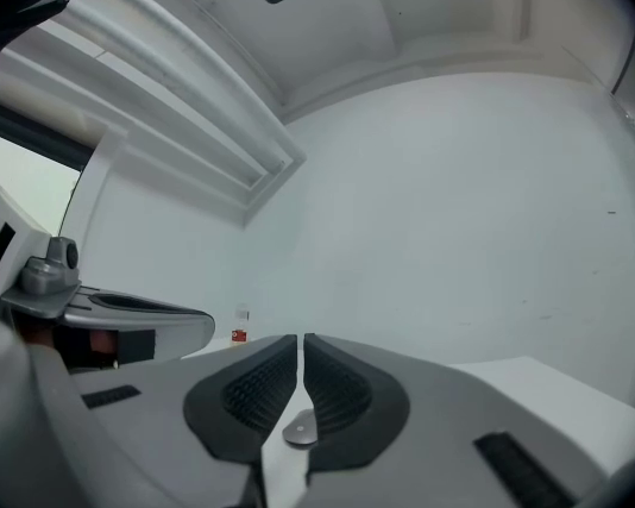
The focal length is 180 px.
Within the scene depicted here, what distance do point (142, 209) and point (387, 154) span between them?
1.336 meters

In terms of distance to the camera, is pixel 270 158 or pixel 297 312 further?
pixel 270 158

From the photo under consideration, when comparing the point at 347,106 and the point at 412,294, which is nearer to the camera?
the point at 412,294

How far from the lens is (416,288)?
71.6cm

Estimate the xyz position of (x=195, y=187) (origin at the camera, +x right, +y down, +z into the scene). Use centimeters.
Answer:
(-76.5, -42.1, 94.2)

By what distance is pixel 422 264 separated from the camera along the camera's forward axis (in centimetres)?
72.3

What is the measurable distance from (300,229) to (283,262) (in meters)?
0.221

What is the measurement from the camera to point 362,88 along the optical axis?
4.160 feet

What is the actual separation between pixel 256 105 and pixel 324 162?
527 mm

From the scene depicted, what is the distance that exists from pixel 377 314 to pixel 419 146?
87.4cm

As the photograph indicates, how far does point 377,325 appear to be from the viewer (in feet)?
2.473

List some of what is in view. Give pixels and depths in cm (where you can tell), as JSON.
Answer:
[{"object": "red label", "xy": [239, 334], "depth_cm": 46.4}, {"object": "white table", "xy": [558, 386]}, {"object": "grey computer mouse", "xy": [300, 431]}]

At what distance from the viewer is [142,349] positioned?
0.206ft

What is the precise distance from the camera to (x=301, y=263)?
99.4 cm

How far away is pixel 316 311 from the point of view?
2.936 feet

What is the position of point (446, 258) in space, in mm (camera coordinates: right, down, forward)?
(542, 24, 682)

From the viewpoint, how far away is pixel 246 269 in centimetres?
118.0
